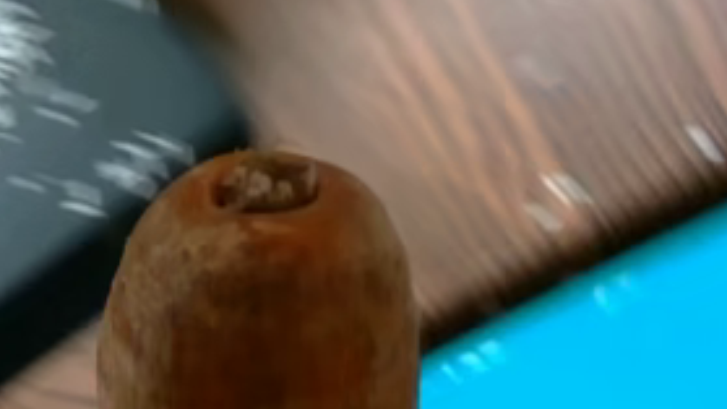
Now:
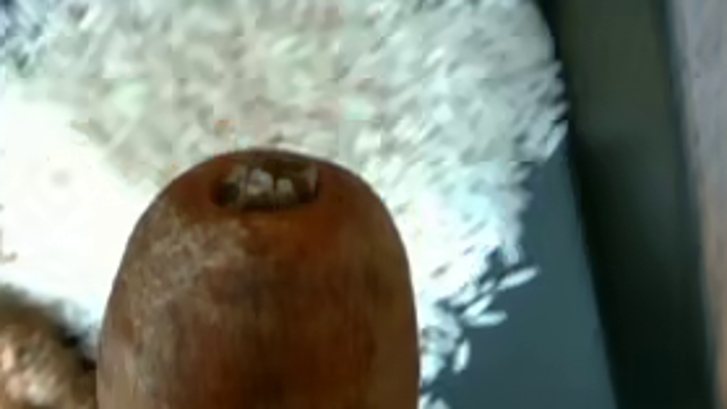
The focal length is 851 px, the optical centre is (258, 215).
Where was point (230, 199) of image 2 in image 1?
on the gripper
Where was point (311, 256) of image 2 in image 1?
on the gripper
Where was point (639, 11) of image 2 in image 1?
out of view
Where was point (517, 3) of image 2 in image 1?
out of view
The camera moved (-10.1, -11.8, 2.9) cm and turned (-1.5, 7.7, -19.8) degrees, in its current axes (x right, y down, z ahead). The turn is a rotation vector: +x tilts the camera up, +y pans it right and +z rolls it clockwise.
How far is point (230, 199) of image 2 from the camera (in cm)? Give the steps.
Match in image 1: it moves with the camera, so can't triangulate
Estimated depth ≈ 7.1 cm
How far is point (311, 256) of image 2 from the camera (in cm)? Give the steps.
Match in image 1: it moves with the camera, so can't triangulate
Estimated depth ≈ 6.6 cm
